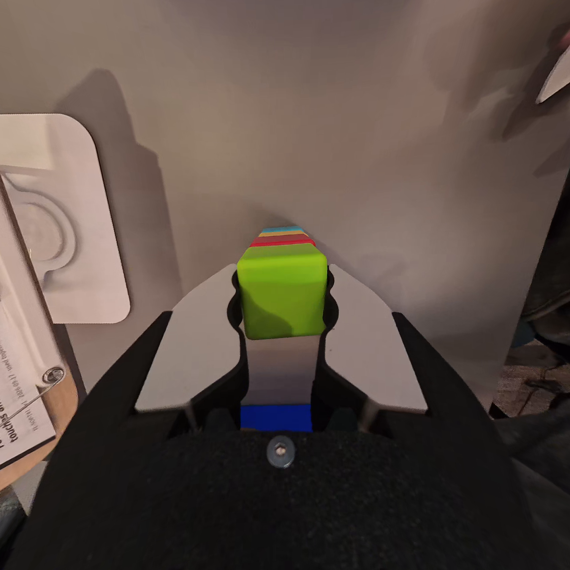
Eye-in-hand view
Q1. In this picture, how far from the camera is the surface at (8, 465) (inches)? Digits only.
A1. 6.7

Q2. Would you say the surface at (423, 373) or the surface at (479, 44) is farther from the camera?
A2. surface at (479, 44)

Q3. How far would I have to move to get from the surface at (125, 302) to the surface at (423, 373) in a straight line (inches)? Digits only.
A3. 12.9

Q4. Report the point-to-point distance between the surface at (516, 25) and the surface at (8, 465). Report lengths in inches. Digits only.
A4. 21.1

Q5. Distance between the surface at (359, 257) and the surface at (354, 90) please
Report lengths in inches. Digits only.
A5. 6.4

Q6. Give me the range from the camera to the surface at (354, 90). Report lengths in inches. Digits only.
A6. 8.9

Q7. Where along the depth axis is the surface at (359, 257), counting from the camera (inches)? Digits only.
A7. 10.9

